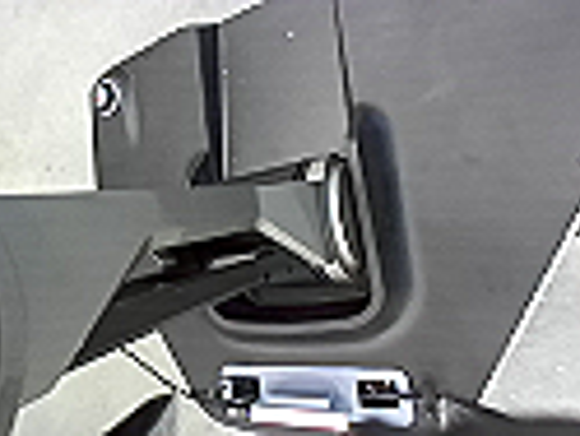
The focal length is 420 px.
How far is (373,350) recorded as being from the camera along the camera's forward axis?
41.6 centimetres

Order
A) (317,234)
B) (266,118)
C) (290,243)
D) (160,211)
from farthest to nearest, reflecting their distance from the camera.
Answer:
(266,118) → (317,234) → (290,243) → (160,211)

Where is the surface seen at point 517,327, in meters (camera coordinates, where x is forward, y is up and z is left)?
(0.372, -0.093, -0.191)

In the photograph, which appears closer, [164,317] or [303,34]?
[164,317]

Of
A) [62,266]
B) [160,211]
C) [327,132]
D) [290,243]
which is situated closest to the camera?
[62,266]

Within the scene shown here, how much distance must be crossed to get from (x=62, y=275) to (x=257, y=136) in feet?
1.37

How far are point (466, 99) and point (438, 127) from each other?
34 millimetres

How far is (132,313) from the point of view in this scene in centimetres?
20.2

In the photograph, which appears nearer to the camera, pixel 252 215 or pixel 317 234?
pixel 252 215

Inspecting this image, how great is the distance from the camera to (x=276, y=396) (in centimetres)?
46.7

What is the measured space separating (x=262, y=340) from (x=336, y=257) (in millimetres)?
170

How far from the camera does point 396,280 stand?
0.41 metres

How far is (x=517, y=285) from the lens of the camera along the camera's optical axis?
1.220 ft

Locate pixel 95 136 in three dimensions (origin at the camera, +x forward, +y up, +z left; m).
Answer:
(0.620, 0.125, 0.300)

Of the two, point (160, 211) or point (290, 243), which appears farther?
point (290, 243)

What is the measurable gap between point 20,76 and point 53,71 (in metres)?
0.15

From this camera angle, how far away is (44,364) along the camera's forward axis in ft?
0.47

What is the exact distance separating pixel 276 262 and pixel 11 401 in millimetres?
227

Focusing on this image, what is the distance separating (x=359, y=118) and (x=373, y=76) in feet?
0.15

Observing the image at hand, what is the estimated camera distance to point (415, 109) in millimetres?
416

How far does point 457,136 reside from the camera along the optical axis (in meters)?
0.40

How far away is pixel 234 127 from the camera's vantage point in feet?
1.83

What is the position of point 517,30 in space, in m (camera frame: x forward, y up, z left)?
(0.386, 0.166, -0.199)
